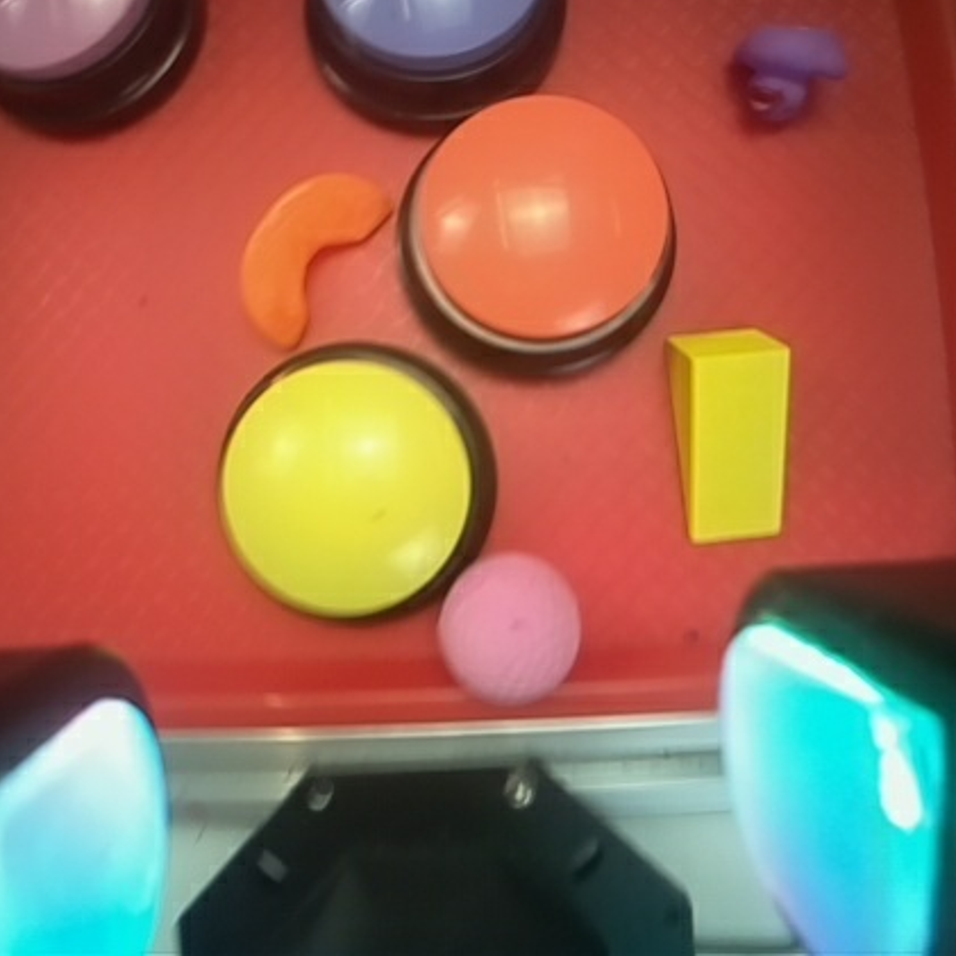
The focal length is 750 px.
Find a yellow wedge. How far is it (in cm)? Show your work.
Location: (734, 434)
Opposite edges: (676, 441), (787, 430)
Apparent size = sqrt((787 - 676)**2 + (441 - 430)**2) = 112 px
Real size ~ 3.4 cm
Depth = focal length * real size / apparent size = 750 * 3.4 / 112 = 22.8 cm
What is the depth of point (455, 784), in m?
0.22
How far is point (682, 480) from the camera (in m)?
0.24
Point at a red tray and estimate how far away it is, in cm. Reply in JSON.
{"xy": [26, 618], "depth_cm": 25.0}
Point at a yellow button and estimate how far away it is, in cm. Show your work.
Location: (350, 482)
Opposite edges: (219, 481), (493, 481)
Apparent size = 493 - 219 = 274 px
Real size ~ 7.9 cm
Depth = focal length * real size / apparent size = 750 * 7.9 / 274 = 21.6 cm
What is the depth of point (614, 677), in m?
0.23
